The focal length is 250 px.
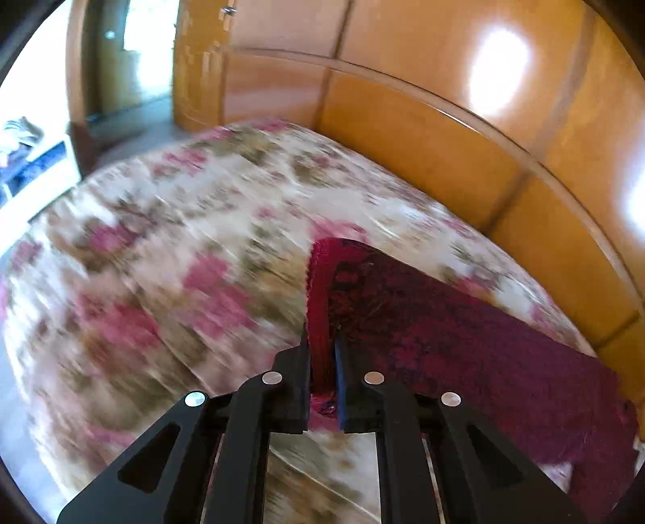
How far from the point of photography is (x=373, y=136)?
1.346 ft

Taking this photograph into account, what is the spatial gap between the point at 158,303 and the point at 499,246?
48.3cm

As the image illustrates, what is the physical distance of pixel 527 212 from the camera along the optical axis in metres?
0.296

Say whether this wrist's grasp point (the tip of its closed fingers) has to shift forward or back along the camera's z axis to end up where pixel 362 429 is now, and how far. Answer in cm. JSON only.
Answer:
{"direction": "back", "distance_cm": 6.5}

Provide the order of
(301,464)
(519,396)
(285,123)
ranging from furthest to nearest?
(285,123) > (519,396) > (301,464)

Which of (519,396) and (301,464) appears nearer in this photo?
(301,464)

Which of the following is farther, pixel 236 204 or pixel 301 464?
pixel 236 204

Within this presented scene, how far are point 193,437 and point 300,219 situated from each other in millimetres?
196

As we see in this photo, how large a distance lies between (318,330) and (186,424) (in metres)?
0.066

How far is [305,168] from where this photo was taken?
0.277 m

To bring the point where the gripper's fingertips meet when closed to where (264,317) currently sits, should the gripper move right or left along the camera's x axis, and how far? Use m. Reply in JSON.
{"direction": "left", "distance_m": 0.038}

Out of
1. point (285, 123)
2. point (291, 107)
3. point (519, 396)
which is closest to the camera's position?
point (519, 396)

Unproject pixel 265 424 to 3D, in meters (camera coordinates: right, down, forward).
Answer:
(-0.017, 0.045, 0.061)

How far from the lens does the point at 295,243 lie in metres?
0.204

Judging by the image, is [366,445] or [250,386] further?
[366,445]

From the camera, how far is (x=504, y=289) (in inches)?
8.79

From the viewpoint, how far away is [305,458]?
11.1cm

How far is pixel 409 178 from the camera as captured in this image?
0.415 meters

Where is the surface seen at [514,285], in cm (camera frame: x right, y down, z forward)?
(22.7, 2.0, 23.0)

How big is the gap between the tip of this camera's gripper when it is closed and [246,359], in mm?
49

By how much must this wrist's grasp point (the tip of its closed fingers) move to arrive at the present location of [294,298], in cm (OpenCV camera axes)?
(-1.9, -1.4, 4.0)

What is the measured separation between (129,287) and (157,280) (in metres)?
0.024

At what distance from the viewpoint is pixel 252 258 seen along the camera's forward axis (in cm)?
18.4

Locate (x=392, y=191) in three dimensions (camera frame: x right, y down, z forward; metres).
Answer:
(0.085, -0.094, 0.286)

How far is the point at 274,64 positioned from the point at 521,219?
0.594 metres

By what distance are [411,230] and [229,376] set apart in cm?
21.4

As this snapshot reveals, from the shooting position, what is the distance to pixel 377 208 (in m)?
0.257
